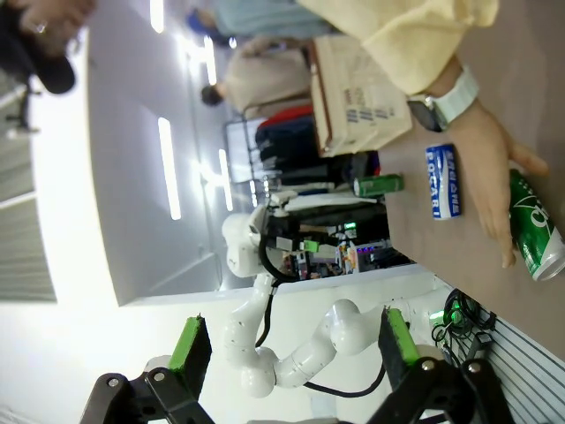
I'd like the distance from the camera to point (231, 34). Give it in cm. 204 centimetres
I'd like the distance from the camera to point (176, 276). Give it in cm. 271 centimetres
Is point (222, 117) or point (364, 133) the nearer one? Point (364, 133)
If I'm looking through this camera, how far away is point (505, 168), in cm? 26 centimetres
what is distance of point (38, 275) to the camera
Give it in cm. 187 centimetres
